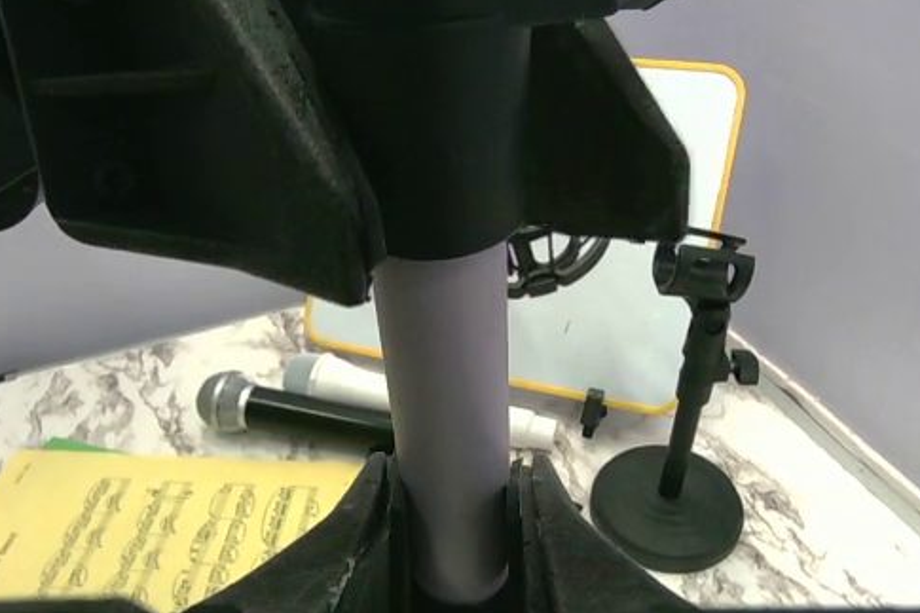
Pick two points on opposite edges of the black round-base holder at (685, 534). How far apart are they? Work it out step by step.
Actual size: about 10.7 cm
Edges: (615, 460), (724, 557)
Apparent size = sqrt((724 - 615)^2 + (557 - 460)^2) = 146 px
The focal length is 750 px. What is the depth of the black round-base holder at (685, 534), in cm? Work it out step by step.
Depth = focal length * actual size / apparent size = 750 * 10.7 / 146 = 55.0 cm
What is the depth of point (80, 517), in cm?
55.1
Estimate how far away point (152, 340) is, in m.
0.749
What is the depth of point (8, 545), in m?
0.532
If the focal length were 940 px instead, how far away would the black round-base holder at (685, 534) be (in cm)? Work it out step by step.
Depth = focal length * actual size / apparent size = 940 * 10.7 / 146 = 68.9 cm
